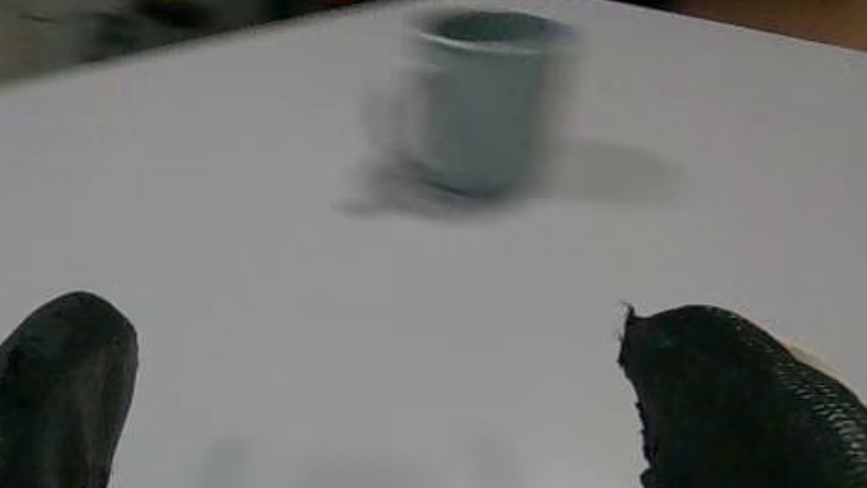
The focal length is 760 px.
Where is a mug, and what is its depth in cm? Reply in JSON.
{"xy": [490, 64], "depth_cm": 36.6}
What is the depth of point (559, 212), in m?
0.390
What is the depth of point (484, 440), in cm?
25.8
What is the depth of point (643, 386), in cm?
9.6
